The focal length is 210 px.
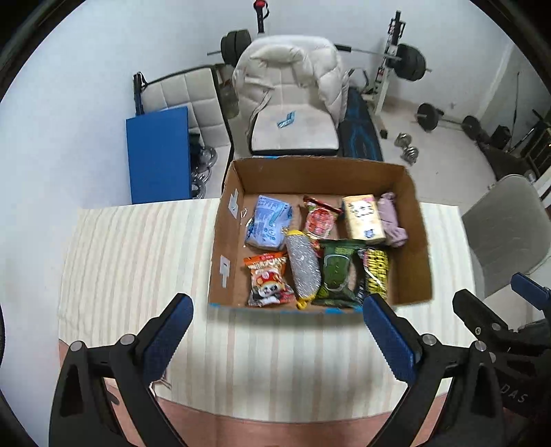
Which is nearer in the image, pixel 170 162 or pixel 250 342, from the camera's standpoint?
pixel 250 342

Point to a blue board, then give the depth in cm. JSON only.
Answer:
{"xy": [158, 155], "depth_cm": 72.7}

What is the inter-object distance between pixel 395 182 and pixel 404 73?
1.39 metres

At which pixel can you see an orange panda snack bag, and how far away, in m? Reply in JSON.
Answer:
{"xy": [267, 280], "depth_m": 0.331}

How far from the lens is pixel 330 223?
0.38 m

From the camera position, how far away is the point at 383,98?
135.4cm

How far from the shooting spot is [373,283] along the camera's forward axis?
329mm

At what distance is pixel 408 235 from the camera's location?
0.33 meters

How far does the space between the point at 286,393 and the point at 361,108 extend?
1.71 m

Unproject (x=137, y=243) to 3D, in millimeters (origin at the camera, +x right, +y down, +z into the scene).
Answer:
(-332, 27, 429)

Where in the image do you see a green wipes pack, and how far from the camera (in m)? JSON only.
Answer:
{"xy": [336, 272], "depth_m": 0.323}

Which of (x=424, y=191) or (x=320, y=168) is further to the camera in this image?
(x=424, y=191)

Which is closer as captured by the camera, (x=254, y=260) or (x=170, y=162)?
(x=254, y=260)

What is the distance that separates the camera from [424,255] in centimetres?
27.8

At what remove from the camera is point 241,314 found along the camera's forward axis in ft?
1.18

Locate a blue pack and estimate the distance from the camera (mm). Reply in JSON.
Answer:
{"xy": [267, 227], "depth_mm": 370}

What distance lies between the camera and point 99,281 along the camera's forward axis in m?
0.39

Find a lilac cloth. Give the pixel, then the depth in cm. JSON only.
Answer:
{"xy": [393, 224], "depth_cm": 35.0}

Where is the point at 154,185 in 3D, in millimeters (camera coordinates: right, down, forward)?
(-498, -189, 754)

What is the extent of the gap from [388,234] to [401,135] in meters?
1.47

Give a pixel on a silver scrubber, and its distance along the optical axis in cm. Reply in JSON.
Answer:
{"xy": [303, 268], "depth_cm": 33.1}

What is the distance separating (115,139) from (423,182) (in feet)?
6.03

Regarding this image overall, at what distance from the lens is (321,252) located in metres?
0.37
